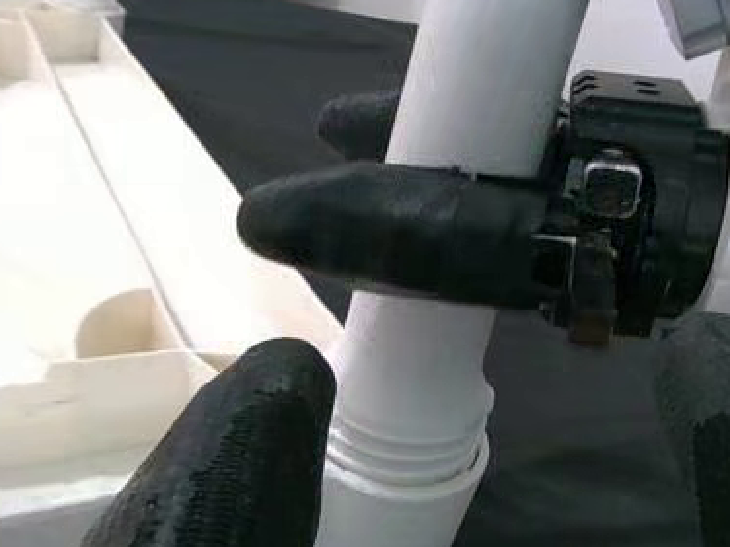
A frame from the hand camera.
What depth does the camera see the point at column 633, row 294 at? 0.178 m.
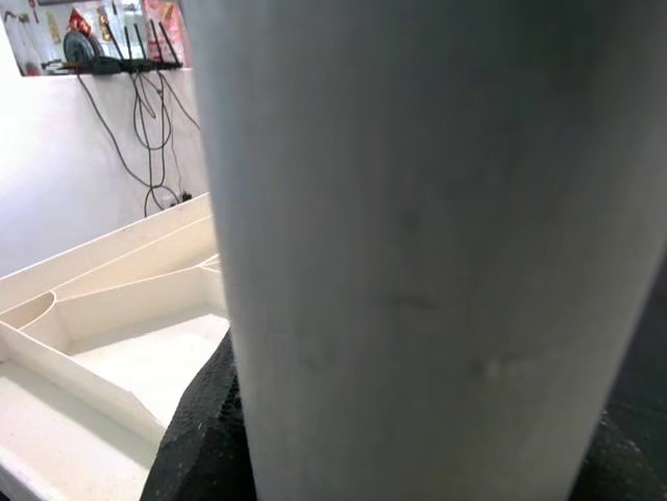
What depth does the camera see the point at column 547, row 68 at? 0.039 m.
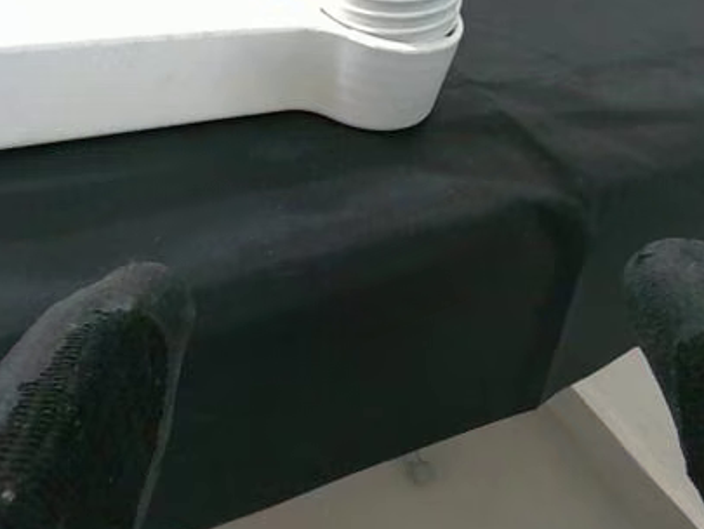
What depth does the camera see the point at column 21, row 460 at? 0.064 m.
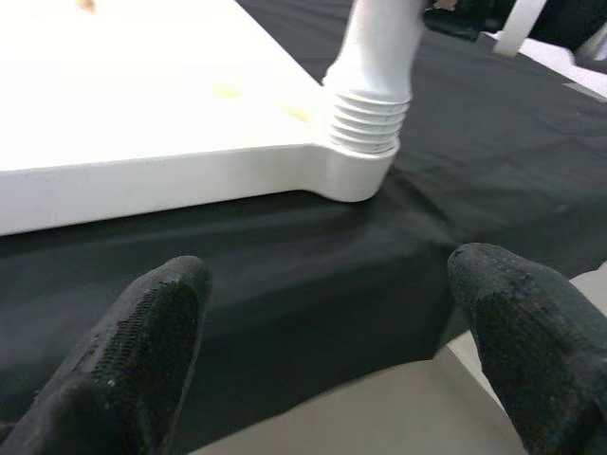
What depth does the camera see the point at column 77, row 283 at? 0.197 m.
